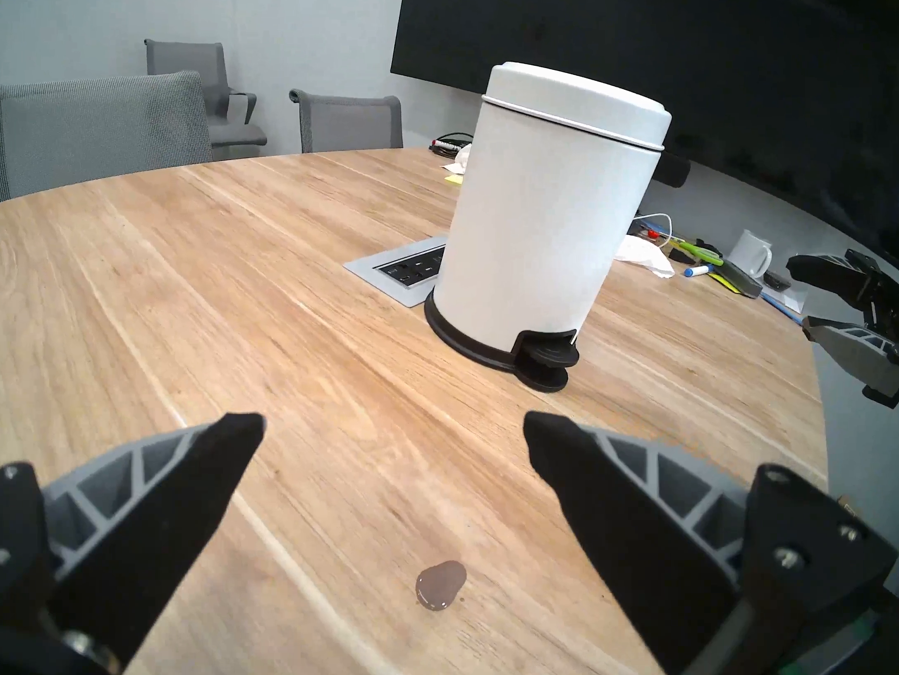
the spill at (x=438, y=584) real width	2.3 cm
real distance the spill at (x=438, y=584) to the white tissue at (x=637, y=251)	75.7 cm
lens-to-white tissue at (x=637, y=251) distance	76.3 cm
